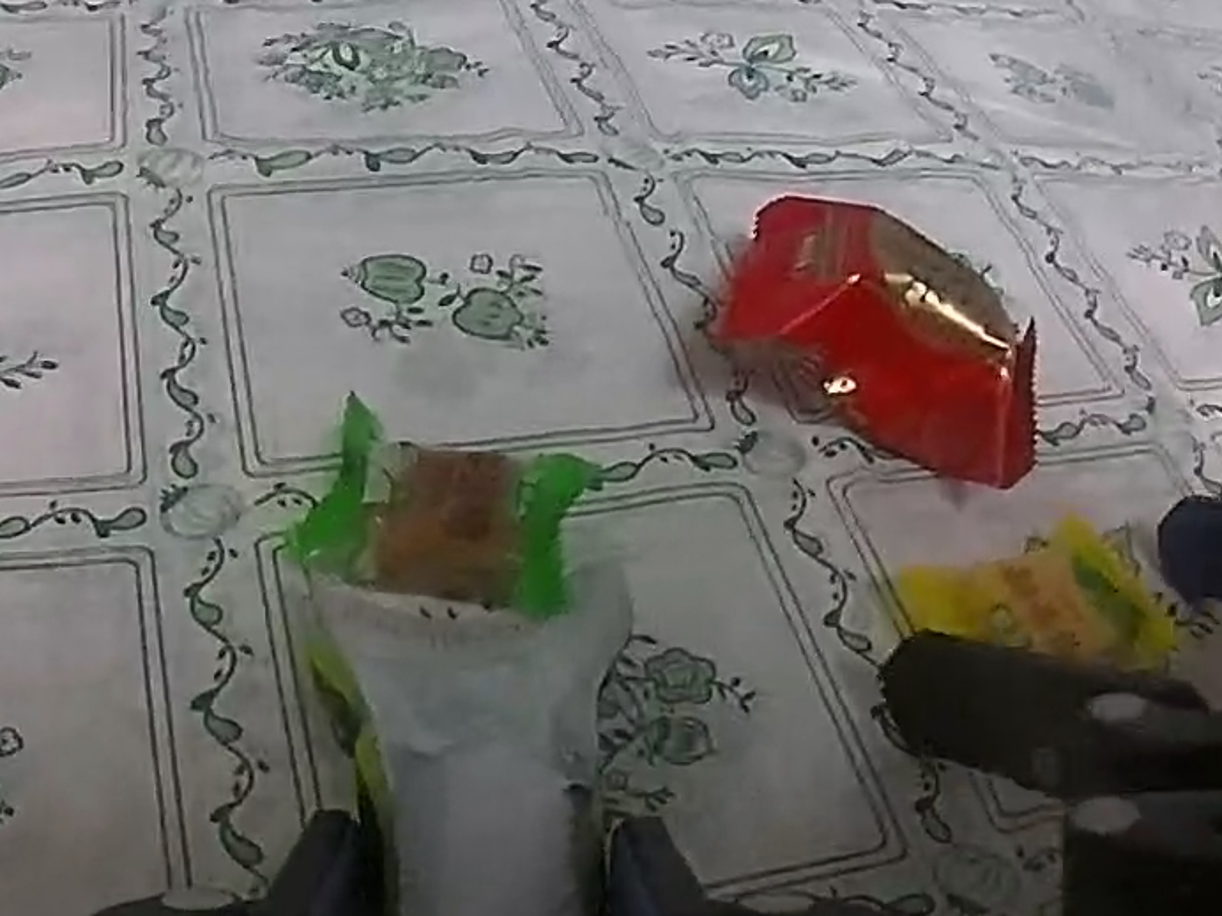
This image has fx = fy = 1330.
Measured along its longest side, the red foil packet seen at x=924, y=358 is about 6 cm.
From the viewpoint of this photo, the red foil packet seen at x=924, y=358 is 23 cm away.
